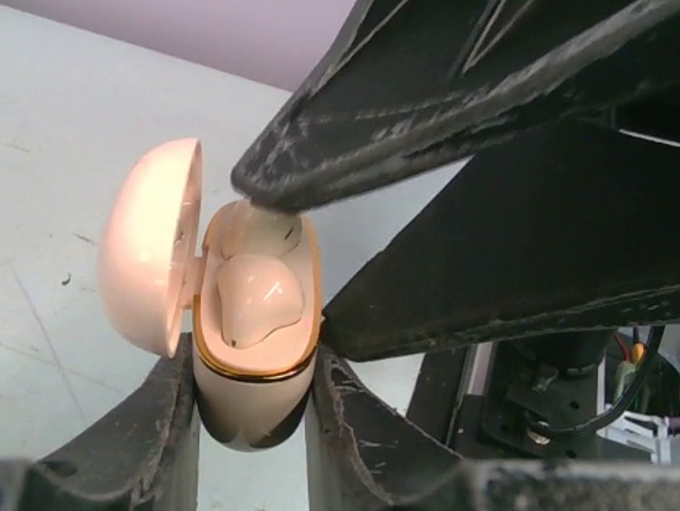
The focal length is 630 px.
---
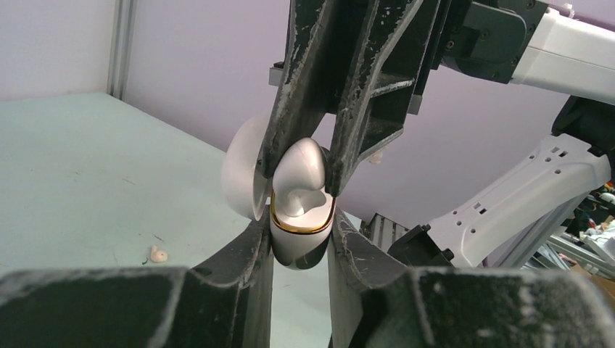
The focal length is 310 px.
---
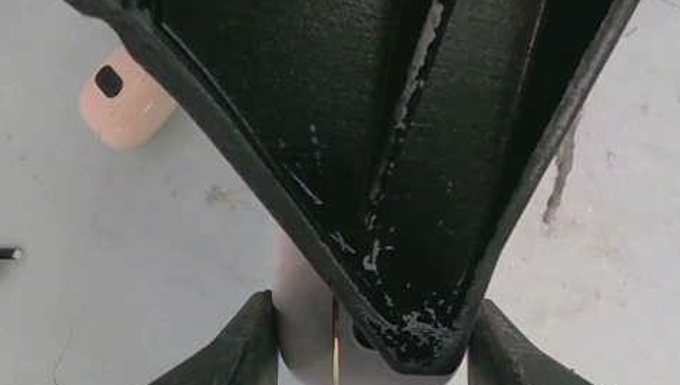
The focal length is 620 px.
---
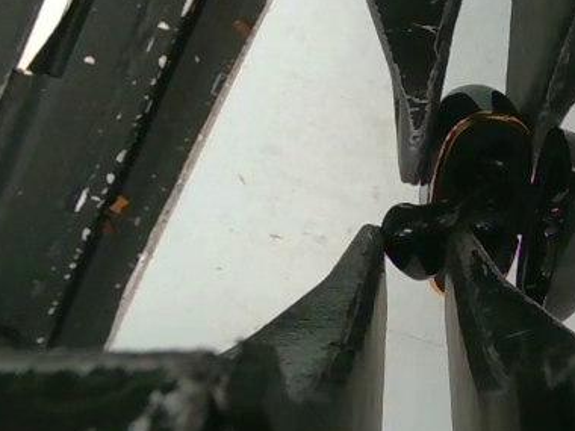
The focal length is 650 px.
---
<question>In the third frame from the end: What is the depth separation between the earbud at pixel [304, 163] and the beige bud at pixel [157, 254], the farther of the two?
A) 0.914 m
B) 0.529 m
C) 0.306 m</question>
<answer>C</answer>
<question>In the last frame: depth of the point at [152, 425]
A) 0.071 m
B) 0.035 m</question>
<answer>B</answer>
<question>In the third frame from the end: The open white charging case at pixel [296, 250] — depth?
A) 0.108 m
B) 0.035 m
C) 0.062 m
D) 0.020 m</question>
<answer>A</answer>
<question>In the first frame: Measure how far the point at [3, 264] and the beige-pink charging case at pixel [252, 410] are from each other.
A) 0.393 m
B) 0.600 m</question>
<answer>A</answer>
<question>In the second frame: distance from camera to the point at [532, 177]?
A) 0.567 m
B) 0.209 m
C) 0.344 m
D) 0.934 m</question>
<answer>C</answer>
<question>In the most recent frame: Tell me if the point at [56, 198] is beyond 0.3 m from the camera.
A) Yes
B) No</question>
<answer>A</answer>
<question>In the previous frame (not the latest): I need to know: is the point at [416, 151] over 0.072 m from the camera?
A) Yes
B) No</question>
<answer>A</answer>
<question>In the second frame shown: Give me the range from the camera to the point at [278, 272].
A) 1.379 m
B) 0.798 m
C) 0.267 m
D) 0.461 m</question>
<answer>D</answer>
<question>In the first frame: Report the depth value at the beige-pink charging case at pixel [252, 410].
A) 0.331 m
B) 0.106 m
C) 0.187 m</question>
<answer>B</answer>
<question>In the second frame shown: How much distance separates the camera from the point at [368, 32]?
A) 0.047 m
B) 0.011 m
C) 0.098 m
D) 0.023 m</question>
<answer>C</answer>
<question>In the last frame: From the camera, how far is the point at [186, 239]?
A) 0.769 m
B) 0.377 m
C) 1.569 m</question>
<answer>B</answer>
